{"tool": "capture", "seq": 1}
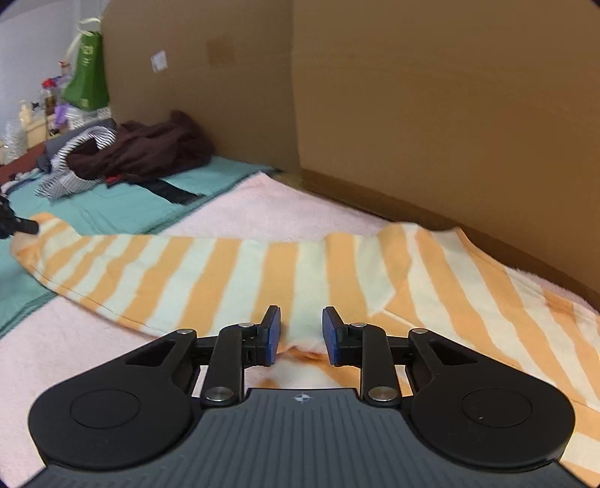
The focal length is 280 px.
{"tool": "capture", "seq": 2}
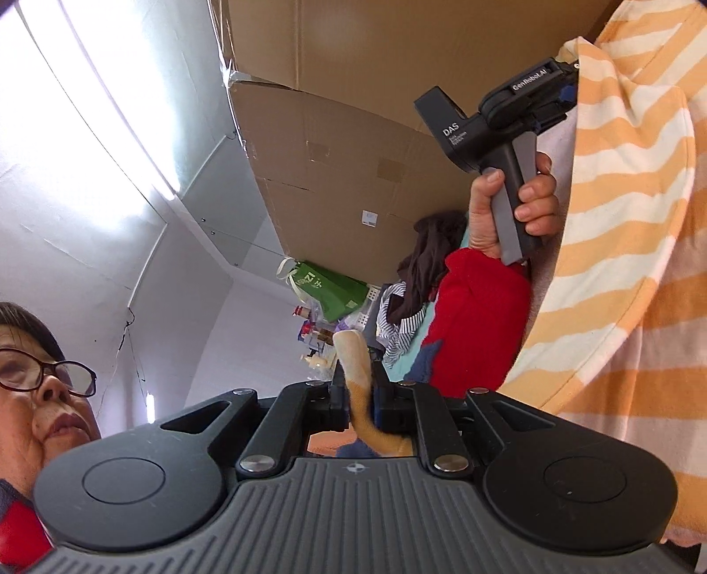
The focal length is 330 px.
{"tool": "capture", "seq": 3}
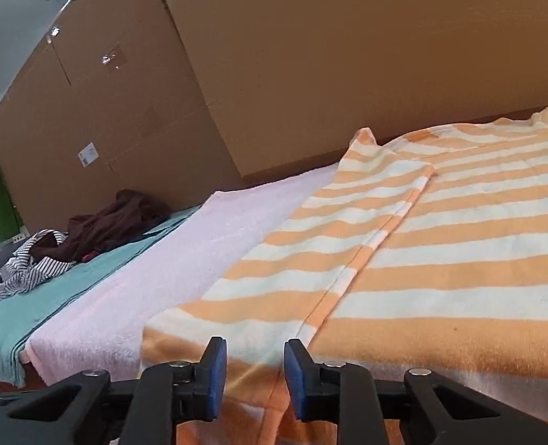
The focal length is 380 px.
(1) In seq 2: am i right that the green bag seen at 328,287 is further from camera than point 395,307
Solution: yes
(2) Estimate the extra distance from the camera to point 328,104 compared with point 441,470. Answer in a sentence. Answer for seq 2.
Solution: The range offset of point 328,104 beyond point 441,470 is 46.9 cm.
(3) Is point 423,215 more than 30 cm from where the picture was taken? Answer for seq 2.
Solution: yes
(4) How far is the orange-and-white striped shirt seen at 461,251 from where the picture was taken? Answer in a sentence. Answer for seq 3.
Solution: The orange-and-white striped shirt seen at 461,251 is at a depth of 19.1 cm.
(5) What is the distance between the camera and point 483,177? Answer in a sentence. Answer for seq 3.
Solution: The distance between the lens and point 483,177 is 28.3 cm.
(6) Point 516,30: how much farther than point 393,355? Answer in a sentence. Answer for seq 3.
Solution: The camera's distance to point 516,30 is greater than its distance to point 393,355 by 24.1 cm.
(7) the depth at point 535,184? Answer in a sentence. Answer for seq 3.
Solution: The range from the camera to point 535,184 is 23.0 cm.
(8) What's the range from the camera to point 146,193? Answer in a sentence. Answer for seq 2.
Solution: Relative to the camera, point 146,193 sits at a depth of 123.8 cm.
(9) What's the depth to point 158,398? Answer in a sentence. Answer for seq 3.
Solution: The camera's distance to point 158,398 comes out to 7.4 cm.
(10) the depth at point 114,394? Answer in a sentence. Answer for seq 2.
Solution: In camera coordinates, point 114,394 has a depth of 143.3 cm.
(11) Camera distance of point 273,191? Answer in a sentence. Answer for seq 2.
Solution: Point 273,191 has a depth from the camera of 89.5 cm.
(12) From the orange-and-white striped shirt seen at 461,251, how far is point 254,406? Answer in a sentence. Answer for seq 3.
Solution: The real-world distance between the orange-and-white striped shirt seen at 461,251 and point 254,406 is approximately 13.5 cm.
